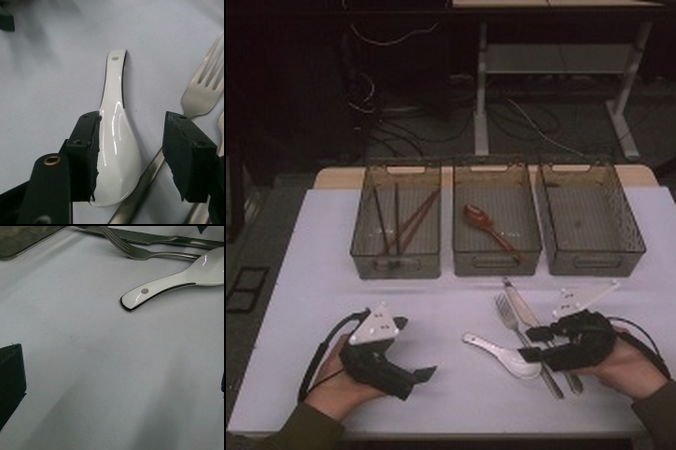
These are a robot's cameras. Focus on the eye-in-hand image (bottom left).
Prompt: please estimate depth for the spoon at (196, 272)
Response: Roughly 7.4 inches.

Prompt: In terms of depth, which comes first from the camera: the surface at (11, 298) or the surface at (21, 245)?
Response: The surface at (11, 298).

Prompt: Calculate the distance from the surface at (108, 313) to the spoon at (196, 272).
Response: Roughly 3.7 inches.

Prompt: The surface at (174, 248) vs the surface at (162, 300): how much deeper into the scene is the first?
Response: Roughly 2.1 inches.

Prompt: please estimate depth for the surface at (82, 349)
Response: Roughly 5.5 inches.

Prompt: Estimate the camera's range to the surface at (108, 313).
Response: Roughly 6.4 inches.

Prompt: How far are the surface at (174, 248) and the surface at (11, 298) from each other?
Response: Roughly 7.1 inches.

